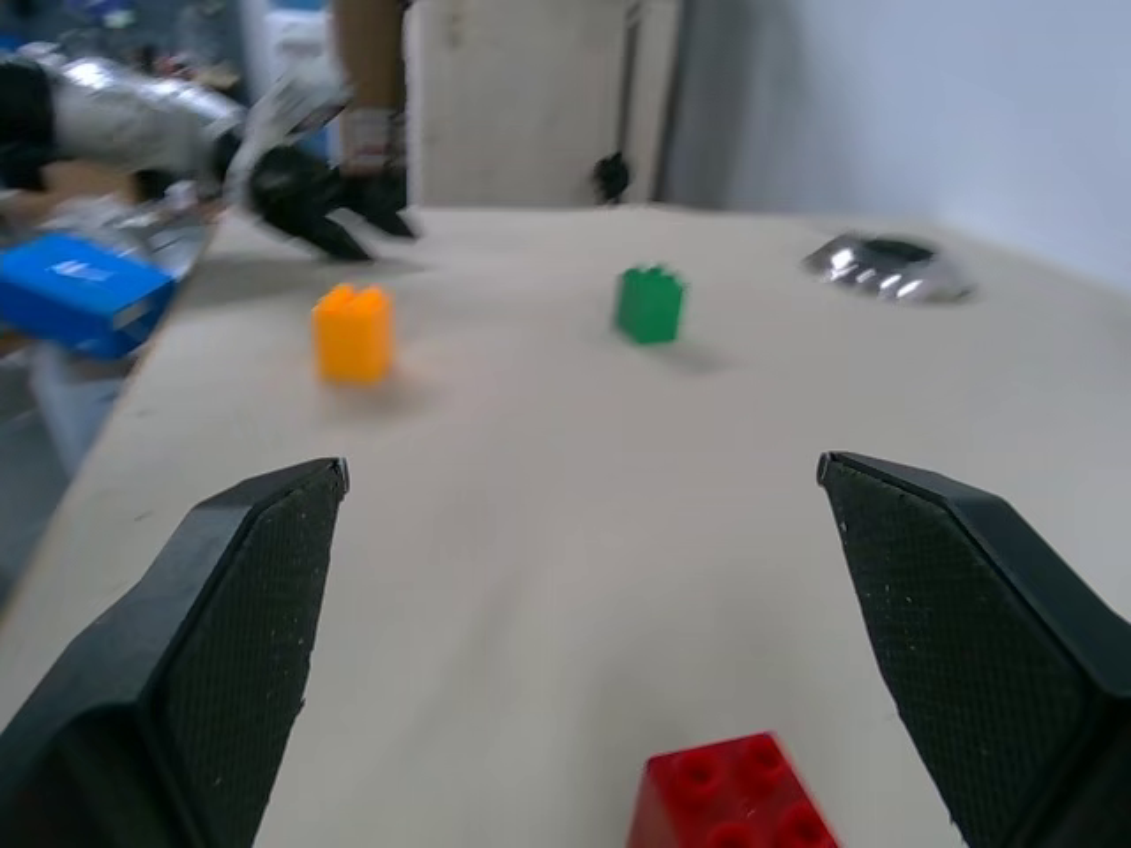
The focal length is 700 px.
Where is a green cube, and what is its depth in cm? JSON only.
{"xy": [649, 299], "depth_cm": 43.8}
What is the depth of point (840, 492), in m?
0.10
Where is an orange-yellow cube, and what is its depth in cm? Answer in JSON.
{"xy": [356, 343], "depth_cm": 36.8}
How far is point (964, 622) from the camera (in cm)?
7.0
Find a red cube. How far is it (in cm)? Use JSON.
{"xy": [732, 794], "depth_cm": 13.9}
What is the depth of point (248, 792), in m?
0.07
